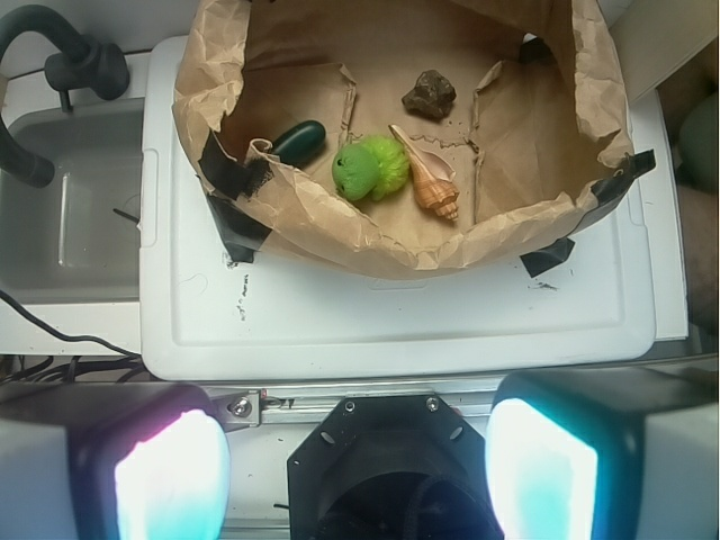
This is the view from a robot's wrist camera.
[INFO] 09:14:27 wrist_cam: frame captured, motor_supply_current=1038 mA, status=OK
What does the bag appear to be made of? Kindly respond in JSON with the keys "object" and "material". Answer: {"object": "bag", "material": "brown paper"}
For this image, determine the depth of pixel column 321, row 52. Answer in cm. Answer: Around 30.1 centimetres.
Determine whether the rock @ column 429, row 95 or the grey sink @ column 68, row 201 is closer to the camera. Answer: The rock.
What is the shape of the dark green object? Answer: It is an elongated oval with rounded ends.
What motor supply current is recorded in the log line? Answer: 1038 mA
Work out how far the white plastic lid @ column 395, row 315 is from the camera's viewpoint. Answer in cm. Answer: Around 28.5 centimetres.
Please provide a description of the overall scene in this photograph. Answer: An open brown paper bag, held down with black tape, rests on a white plastic surface and contains a rock, a spiral seashell, a bright green toy-like object and a dark green rounded object. A grey sink with a dark tap is at the left, and two dark gripper parts with brightly glowing faces are at the bottom of the view.
